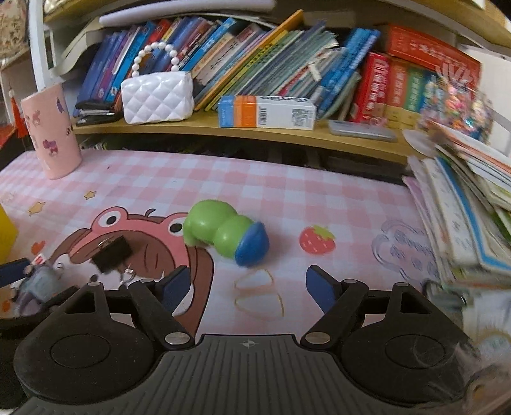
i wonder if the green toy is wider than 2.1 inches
Nope.

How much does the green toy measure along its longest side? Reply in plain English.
The longest visible dimension of the green toy is 3.0 inches.

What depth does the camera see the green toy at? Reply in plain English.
The z-distance from the camera to the green toy is 7.8 inches.

